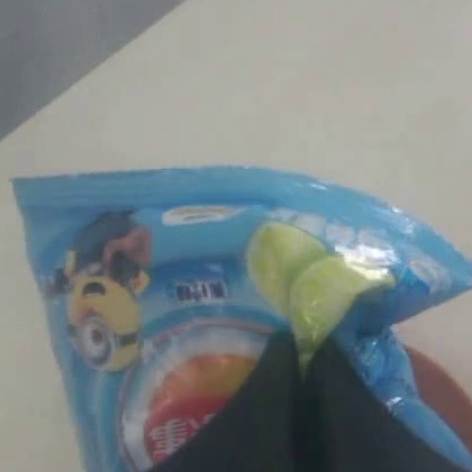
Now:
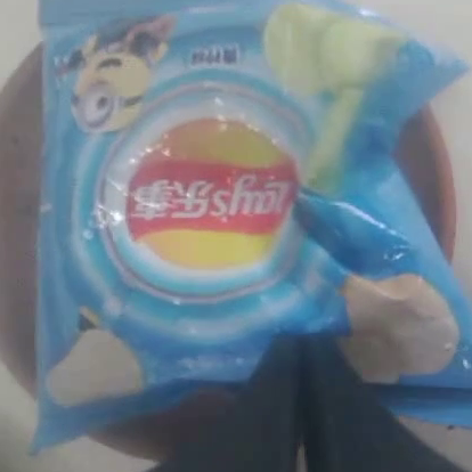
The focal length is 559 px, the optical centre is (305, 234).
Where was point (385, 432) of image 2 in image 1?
on the gripper
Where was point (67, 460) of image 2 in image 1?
out of view
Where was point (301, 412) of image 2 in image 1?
on the gripper
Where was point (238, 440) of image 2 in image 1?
on the gripper
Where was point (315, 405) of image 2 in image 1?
on the gripper
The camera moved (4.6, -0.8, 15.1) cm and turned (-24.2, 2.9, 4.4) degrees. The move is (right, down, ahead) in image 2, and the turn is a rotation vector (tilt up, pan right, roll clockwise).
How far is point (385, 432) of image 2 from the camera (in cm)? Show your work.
Match in image 1: it moves with the camera, so can't triangulate
Depth ≈ 7.6 cm
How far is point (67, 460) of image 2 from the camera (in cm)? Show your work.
Match in image 1: out of view, so can't triangulate
Depth ≈ 17.9 cm
